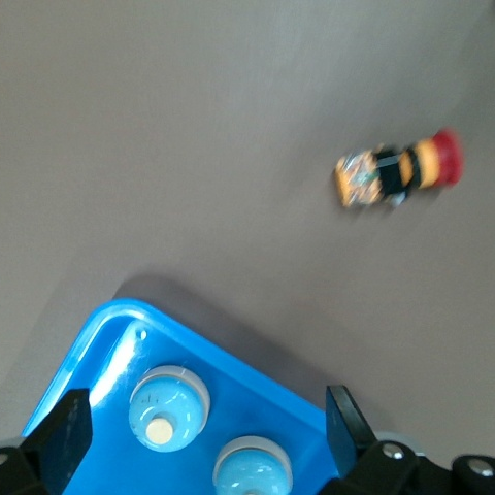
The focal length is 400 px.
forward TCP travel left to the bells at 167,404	11.8 cm
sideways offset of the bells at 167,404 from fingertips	left 3.6 cm
